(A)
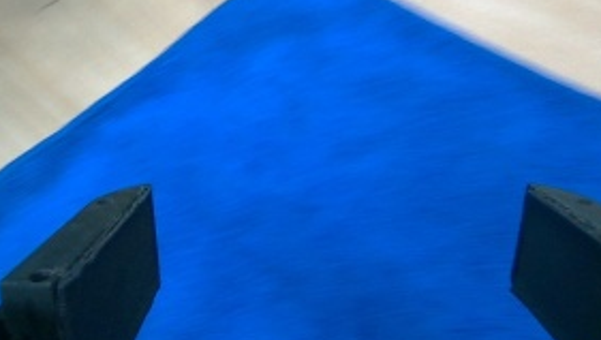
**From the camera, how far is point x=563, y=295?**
8.2 cm

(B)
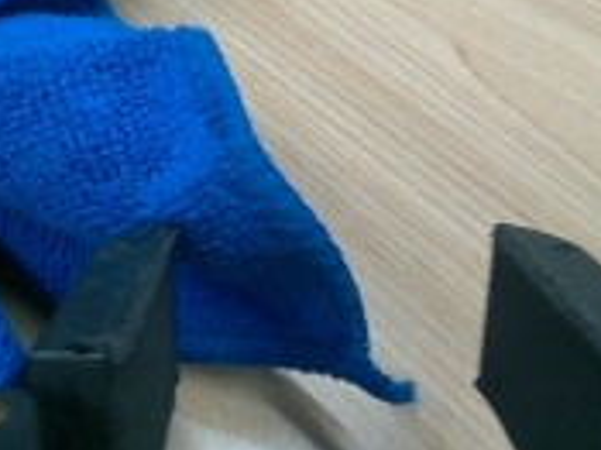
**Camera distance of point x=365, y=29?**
18.9 cm

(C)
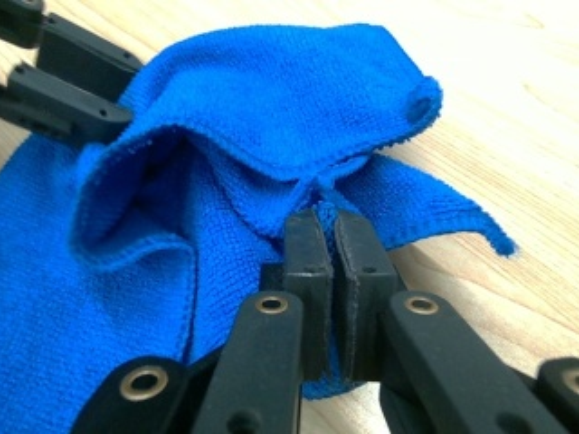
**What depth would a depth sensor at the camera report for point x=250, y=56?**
14.3 cm

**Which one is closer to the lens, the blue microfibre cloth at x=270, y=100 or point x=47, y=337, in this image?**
point x=47, y=337

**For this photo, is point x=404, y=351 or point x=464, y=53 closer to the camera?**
point x=404, y=351

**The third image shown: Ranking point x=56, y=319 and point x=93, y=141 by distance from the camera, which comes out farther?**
point x=93, y=141

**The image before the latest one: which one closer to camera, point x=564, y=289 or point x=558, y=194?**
point x=564, y=289

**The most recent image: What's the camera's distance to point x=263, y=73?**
14.1 cm

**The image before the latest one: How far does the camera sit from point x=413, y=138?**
16.8 cm

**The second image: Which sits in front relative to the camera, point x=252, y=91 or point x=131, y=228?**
point x=131, y=228

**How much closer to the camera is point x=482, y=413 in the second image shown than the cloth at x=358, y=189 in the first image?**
5.6 cm

